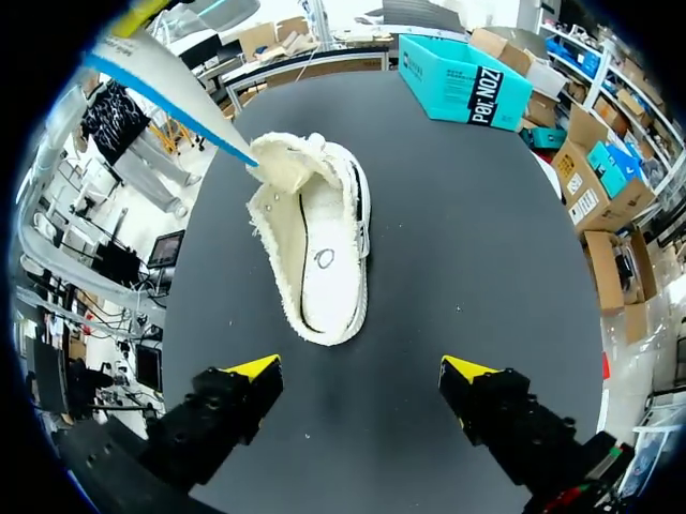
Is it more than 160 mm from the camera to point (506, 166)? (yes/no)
Yes.
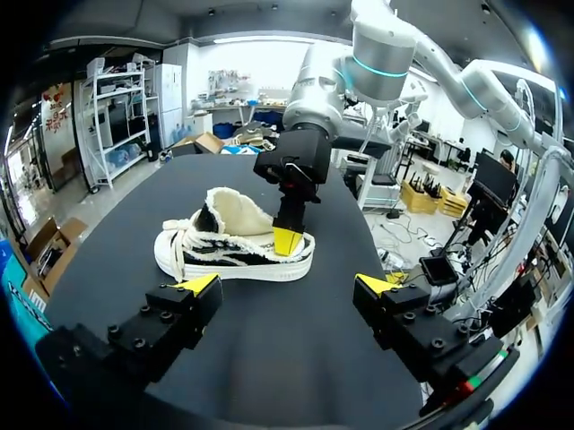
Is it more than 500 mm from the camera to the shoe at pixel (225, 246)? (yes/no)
No.
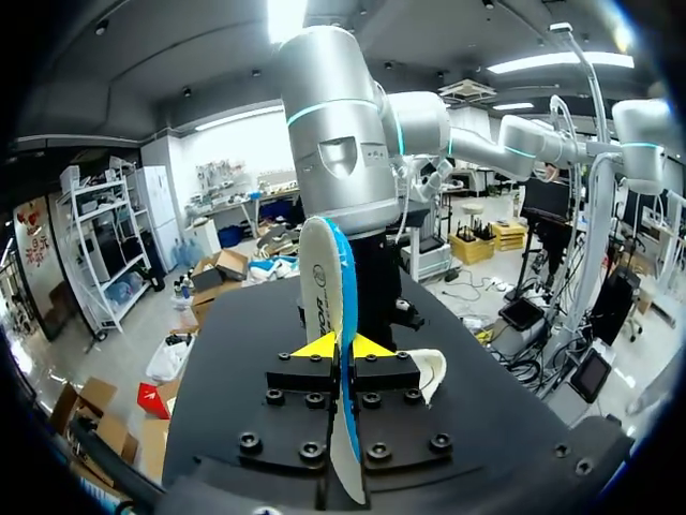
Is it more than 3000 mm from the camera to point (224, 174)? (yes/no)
Yes.
